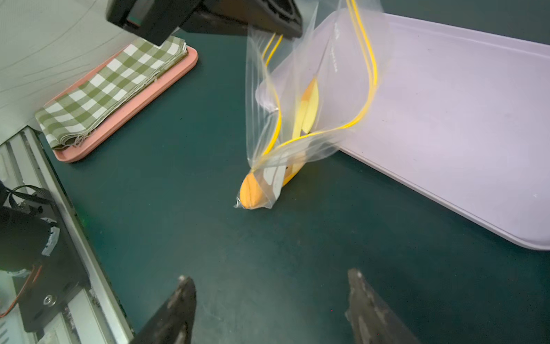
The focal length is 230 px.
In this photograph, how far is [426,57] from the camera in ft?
1.179

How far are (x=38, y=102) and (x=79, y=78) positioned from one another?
9.1cm

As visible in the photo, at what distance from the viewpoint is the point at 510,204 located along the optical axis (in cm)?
24.0

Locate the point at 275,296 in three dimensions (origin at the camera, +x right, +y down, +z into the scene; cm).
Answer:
(0.1, 11.6, 24.2)

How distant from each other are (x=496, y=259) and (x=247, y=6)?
287mm

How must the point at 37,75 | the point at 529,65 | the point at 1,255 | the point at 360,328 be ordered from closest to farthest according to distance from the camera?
the point at 360,328 < the point at 1,255 < the point at 529,65 < the point at 37,75

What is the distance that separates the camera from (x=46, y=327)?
27.0 centimetres

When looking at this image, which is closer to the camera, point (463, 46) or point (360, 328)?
point (360, 328)

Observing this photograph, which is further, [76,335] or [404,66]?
[404,66]

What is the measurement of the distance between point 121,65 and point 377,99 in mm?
527

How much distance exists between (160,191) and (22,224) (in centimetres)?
14.9

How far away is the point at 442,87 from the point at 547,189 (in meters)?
0.158

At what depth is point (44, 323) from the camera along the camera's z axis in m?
0.270

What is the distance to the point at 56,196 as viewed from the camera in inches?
14.45

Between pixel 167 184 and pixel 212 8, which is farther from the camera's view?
pixel 167 184

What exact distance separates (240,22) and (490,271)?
28.3 centimetres

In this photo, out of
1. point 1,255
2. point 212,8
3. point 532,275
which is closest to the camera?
point 212,8

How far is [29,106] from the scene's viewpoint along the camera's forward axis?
18.79 inches

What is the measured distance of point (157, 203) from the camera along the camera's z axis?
32.4 centimetres

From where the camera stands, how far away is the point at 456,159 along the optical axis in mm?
273

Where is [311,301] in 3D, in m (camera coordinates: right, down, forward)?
(0.035, 0.116, 0.235)

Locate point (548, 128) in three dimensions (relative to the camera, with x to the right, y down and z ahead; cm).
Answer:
(31.2, -4.7, 27.0)

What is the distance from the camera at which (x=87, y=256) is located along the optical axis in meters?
0.302
